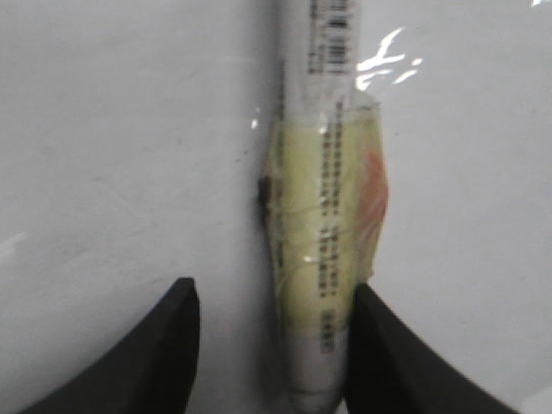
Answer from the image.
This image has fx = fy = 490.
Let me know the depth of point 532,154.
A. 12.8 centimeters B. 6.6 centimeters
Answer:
A.
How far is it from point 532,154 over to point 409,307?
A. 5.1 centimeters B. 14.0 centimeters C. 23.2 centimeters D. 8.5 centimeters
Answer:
A.
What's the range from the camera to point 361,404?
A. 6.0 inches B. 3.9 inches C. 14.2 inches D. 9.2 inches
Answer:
B.
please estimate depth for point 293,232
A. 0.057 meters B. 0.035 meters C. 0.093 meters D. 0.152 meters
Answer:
C.
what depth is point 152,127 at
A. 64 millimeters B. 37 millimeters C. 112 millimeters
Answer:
C.
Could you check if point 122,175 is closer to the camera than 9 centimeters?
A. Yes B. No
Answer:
B.
